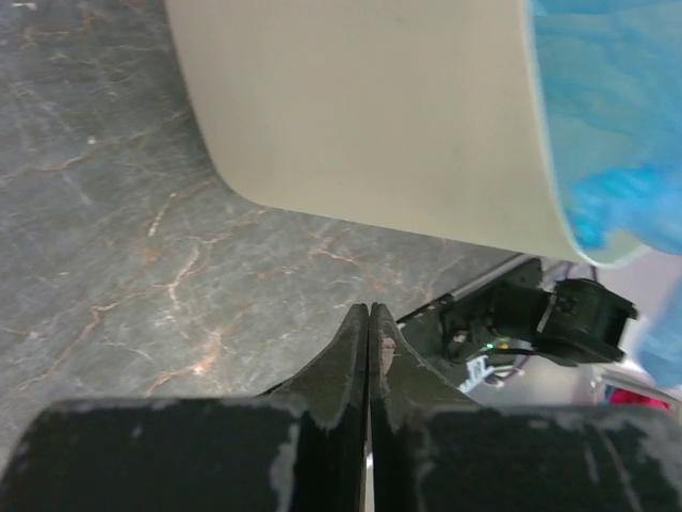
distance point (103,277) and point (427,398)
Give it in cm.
27.8

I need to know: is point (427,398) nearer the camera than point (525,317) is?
Yes

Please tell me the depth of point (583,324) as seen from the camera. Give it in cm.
43.4

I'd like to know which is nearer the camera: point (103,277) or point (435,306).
point (103,277)

